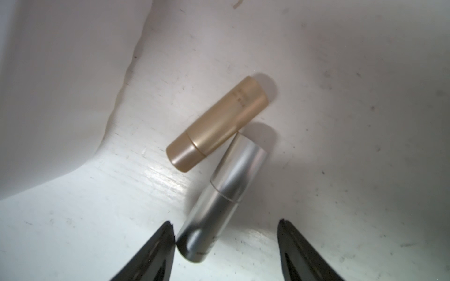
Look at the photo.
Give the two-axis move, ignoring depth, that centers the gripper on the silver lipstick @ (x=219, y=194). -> 0.004 m left / 0.022 m up
